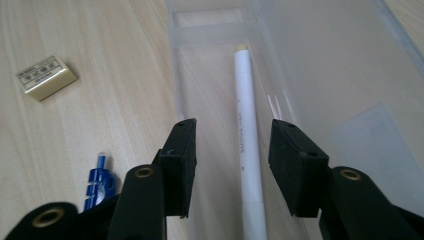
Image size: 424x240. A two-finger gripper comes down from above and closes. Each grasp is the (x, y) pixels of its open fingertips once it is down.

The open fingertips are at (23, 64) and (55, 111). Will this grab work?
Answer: Yes

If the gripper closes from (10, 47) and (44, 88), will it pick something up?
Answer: No

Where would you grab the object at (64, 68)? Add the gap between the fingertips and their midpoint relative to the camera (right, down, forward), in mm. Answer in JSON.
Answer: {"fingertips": [[9, 92], [91, 67]], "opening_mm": 60, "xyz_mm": [-123, -31, 166]}

